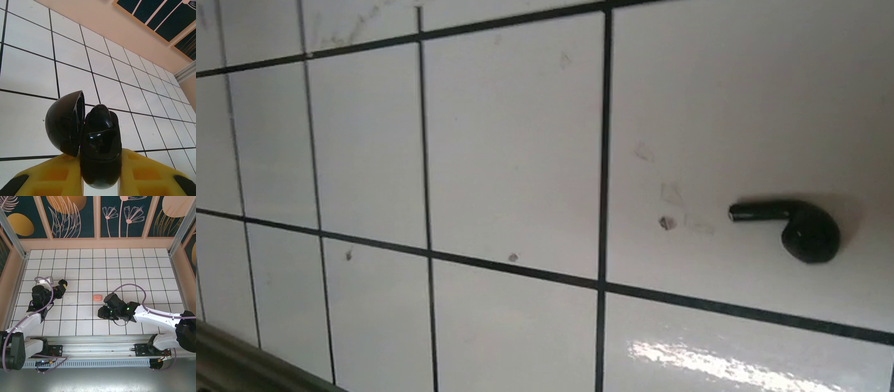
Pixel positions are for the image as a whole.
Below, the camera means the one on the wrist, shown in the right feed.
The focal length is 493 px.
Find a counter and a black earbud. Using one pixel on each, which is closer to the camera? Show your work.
Counter: pixel (506, 141), depth ≈ 20.3 cm
Black earbud: pixel (791, 226), depth ≈ 14.4 cm
Comparison: 14.4 < 20.3
Closer: black earbud
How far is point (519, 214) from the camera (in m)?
0.206
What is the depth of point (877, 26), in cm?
12.8
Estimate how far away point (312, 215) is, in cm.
29.6
